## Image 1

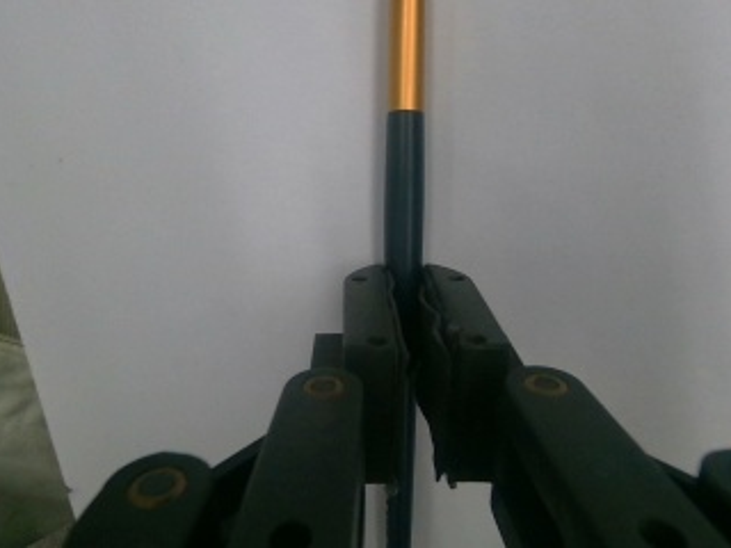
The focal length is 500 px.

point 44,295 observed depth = 10.9 cm.
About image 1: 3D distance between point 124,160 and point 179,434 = 6.3 cm.
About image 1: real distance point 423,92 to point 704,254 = 7.2 cm.
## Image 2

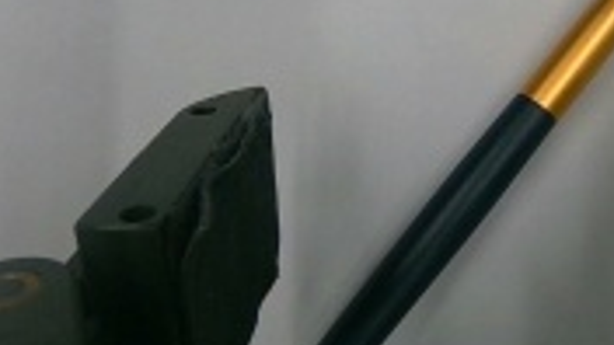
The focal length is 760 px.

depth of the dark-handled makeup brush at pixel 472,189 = 11.3 cm.
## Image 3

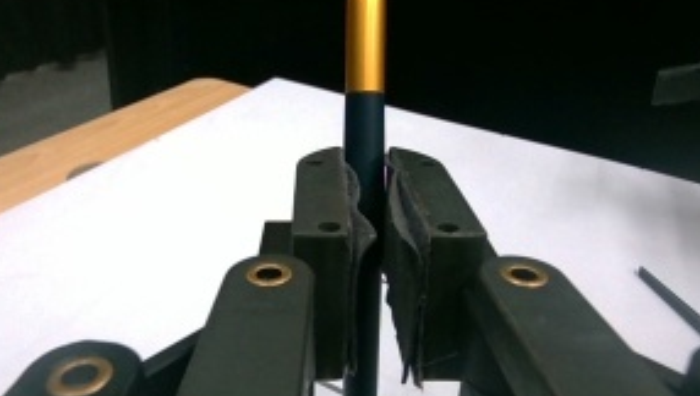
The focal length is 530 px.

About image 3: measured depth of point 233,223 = 34.5 cm.
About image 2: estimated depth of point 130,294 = 7.6 cm.
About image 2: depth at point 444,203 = 11.4 cm.
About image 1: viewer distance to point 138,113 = 10.4 cm.
